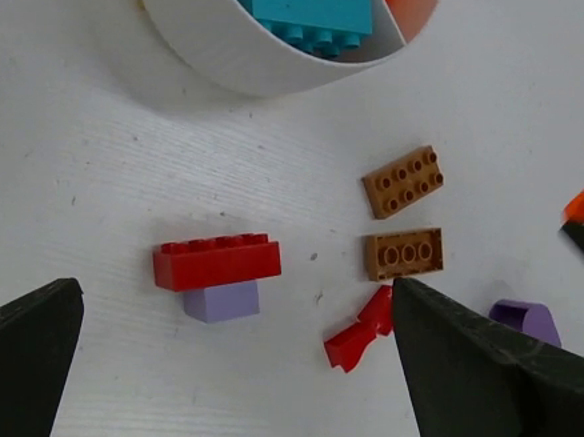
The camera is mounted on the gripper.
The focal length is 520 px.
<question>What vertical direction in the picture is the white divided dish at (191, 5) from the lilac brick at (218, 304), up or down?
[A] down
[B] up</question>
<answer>B</answer>
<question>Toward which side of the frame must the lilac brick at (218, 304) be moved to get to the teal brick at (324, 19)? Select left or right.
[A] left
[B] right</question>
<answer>B</answer>
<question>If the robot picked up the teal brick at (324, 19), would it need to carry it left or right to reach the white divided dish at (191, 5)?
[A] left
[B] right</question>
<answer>A</answer>
